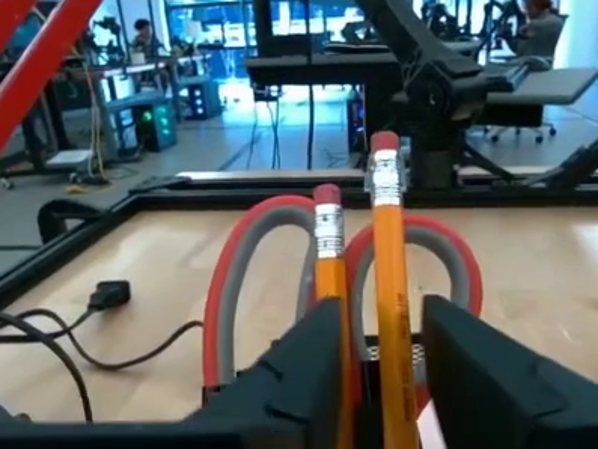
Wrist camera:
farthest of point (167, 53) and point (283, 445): Point (167, 53)
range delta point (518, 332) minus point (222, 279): 18.0 centimeters
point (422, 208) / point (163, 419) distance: 36.7 centimeters
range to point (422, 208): 54.3 centimeters
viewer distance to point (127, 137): 446.5 centimeters
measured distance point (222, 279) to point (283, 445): 8.9 centimeters
